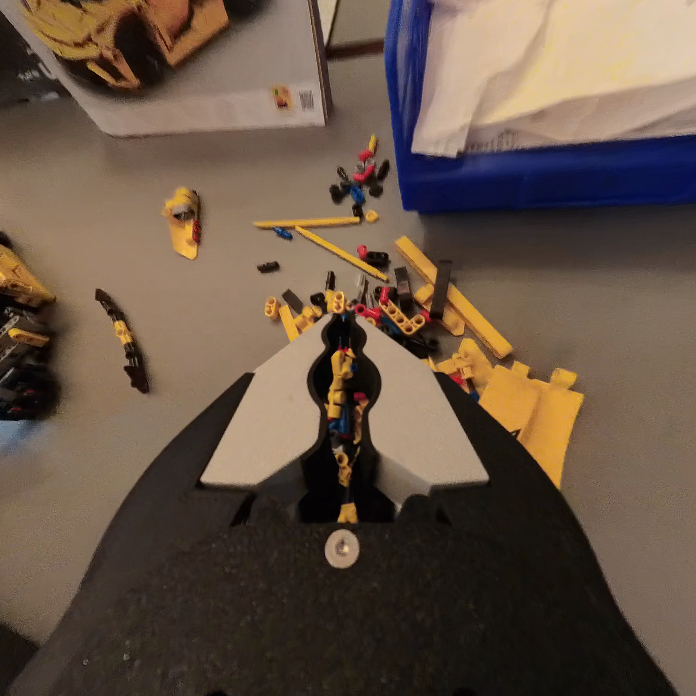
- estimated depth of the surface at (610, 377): 15.6 cm
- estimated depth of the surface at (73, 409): 22.9 cm
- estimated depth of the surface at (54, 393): 23.7 cm
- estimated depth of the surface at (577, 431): 15.2 cm
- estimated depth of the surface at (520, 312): 17.6 cm
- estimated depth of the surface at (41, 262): 28.9 cm
